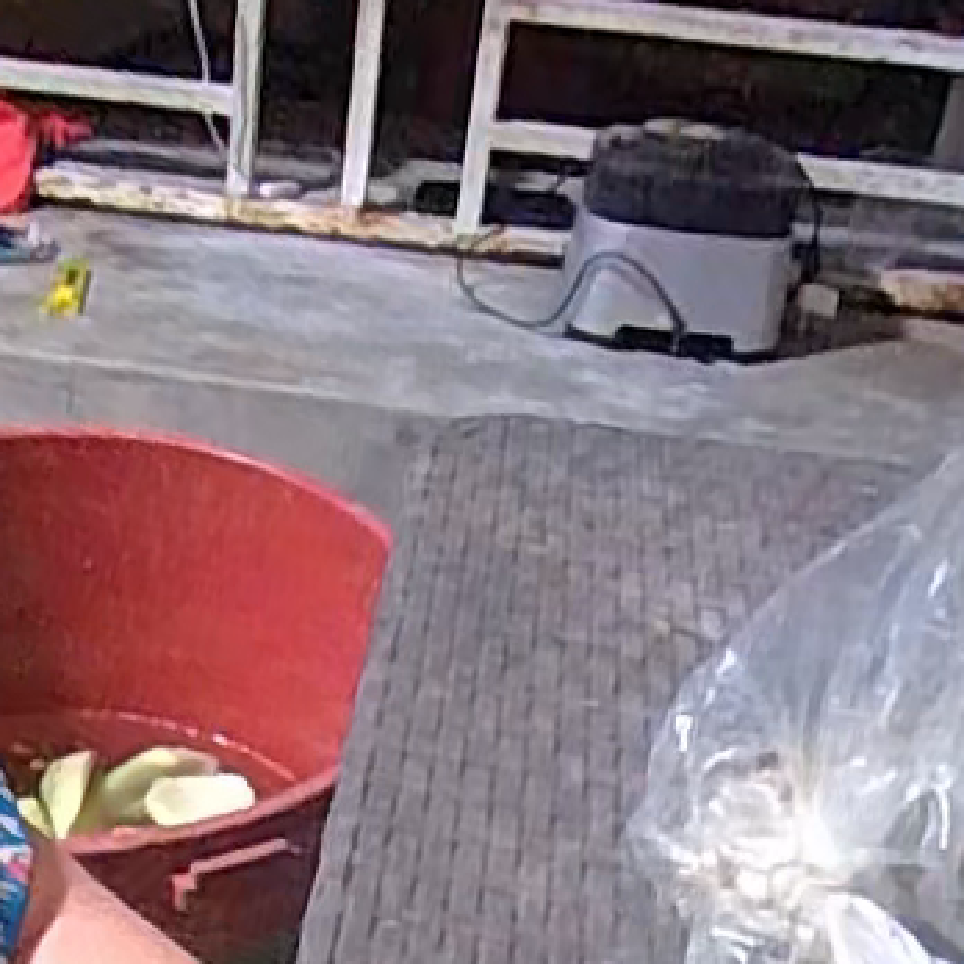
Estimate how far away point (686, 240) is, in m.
1.433
